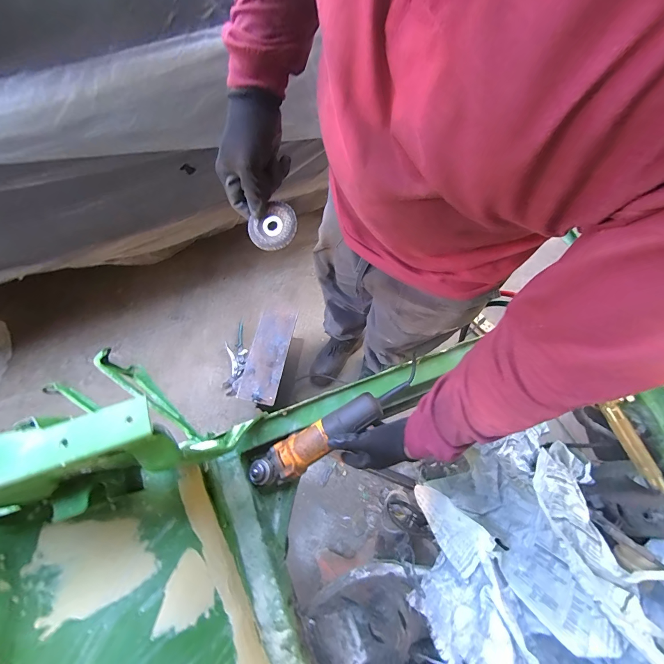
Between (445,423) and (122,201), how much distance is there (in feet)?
3.566

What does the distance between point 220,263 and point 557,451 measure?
4.683ft

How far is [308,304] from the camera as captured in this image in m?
1.435

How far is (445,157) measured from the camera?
241 millimetres

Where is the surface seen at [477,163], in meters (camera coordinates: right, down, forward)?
(0.103, -0.120, 0.227)

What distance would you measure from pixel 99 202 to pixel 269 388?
2.442 feet

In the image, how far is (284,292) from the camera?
4.755ft

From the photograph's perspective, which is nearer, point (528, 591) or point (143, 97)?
point (528, 591)

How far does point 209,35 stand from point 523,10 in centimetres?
87.5

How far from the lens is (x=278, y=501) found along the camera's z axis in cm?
62.1

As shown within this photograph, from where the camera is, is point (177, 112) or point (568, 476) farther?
point (177, 112)

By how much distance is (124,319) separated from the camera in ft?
4.562

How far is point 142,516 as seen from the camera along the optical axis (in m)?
0.420

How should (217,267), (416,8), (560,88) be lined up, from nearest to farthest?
(560,88) → (416,8) → (217,267)

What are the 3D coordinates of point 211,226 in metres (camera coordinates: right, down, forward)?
(-0.495, -0.435, 1.317)

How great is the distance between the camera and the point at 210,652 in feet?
1.260

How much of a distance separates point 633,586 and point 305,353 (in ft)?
3.503

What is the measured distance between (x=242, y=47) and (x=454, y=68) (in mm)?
294

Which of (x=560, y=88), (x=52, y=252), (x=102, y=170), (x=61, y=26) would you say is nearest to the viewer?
(x=560, y=88)

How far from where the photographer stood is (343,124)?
0.290m

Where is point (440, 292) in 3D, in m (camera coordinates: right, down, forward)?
(0.183, -0.066, 0.537)

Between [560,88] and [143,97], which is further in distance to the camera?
[143,97]

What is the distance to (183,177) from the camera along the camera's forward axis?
100.7cm
